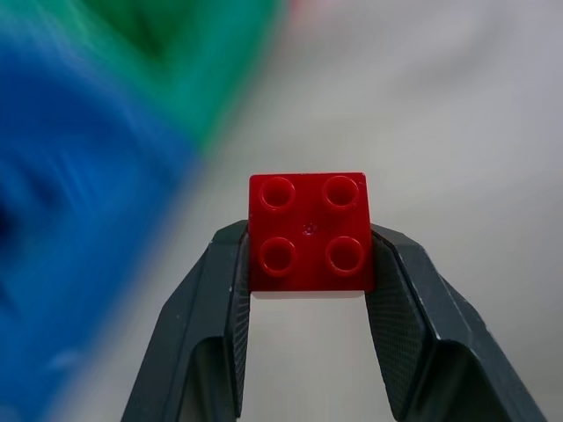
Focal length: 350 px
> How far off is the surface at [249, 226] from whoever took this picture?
9.2 cm or so.
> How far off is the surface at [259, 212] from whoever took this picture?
9.2 cm or so.
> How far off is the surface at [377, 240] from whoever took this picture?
8.6 cm or so.
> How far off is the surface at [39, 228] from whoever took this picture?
16.5 cm or so.
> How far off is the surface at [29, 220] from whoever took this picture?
16.7 cm or so.
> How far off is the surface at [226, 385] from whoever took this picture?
6.5 cm or so.
